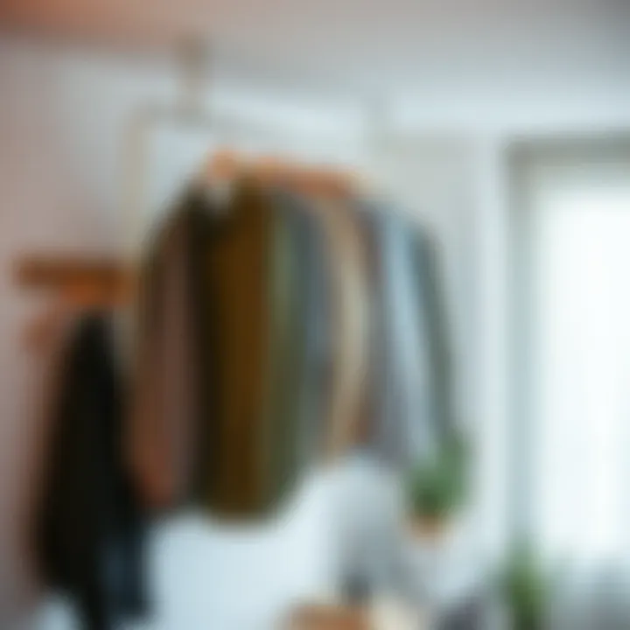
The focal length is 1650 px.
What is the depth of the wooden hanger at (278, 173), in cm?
418.6
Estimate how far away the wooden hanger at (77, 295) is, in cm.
423.7
